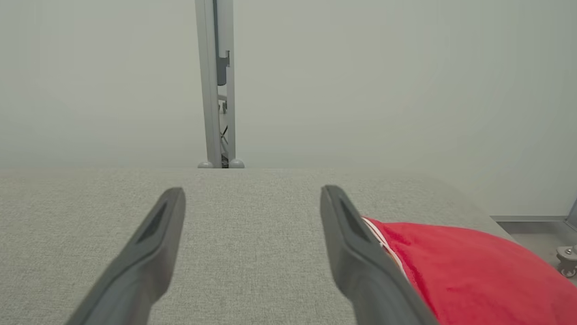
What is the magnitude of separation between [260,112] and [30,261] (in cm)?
56.2

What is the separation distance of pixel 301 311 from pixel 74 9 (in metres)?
0.70

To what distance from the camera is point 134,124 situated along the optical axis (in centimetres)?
74.4

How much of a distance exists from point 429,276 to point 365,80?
549mm

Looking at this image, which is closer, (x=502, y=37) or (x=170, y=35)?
(x=170, y=35)

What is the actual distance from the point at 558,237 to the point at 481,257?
2.938 ft

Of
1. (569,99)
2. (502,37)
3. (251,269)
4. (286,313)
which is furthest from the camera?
(569,99)

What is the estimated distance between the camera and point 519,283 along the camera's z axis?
29.3 centimetres

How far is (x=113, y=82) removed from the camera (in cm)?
69.8

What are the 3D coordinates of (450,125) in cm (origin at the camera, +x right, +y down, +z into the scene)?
(37.6, -8.7, 84.0)

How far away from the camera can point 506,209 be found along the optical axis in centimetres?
96.8

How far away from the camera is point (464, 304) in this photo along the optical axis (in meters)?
0.28

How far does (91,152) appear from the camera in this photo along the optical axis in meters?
0.76

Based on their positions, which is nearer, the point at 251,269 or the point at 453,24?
the point at 251,269

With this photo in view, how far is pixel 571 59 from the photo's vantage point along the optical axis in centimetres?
79.4

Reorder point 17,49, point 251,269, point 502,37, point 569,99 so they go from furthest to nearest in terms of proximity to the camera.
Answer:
point 569,99 > point 502,37 > point 17,49 > point 251,269

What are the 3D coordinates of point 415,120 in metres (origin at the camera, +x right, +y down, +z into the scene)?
(0.292, -0.097, 0.825)

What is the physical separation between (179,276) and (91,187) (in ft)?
0.75

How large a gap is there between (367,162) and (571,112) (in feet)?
1.58

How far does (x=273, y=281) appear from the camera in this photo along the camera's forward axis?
1.004 ft

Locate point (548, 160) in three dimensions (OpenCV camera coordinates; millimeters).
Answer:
(646, -4, 908)

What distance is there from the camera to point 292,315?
0.28 metres

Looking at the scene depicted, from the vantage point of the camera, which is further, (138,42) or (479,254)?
(138,42)
